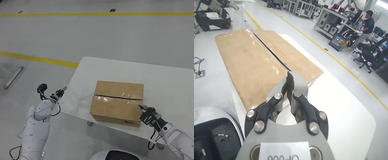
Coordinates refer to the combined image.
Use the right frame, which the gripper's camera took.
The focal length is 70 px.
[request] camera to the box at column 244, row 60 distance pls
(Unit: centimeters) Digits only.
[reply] 20
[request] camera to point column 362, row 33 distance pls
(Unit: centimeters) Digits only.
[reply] 233
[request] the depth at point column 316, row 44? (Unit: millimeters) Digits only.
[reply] 2292
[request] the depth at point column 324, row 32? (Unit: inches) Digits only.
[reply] 112
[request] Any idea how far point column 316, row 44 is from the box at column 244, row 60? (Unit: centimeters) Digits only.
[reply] 257
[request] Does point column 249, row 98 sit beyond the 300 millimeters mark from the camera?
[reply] no
